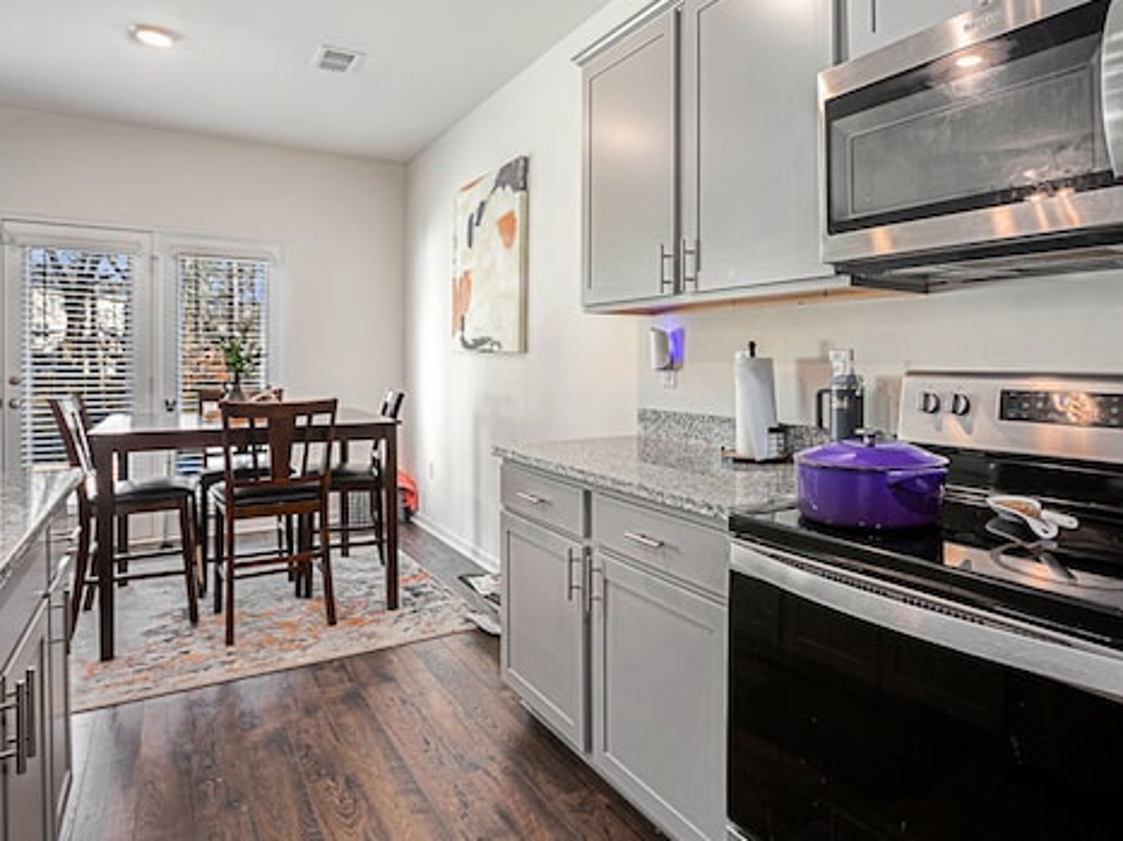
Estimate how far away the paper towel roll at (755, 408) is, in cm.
218.6
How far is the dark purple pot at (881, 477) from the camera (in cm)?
140.1
